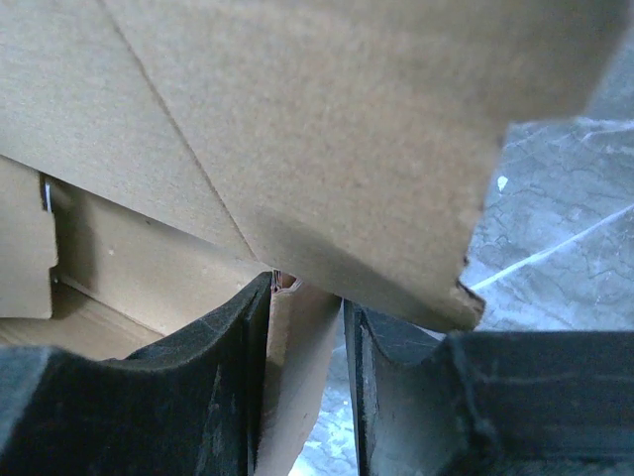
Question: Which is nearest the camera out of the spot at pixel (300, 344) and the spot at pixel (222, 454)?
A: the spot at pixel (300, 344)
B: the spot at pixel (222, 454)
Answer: B

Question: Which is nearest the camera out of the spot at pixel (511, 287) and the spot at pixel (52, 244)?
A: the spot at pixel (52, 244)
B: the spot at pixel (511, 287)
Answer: B

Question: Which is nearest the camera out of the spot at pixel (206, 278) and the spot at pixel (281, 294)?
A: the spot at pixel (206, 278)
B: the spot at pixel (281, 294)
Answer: B

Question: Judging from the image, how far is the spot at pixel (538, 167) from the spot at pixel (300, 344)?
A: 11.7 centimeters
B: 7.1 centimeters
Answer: A

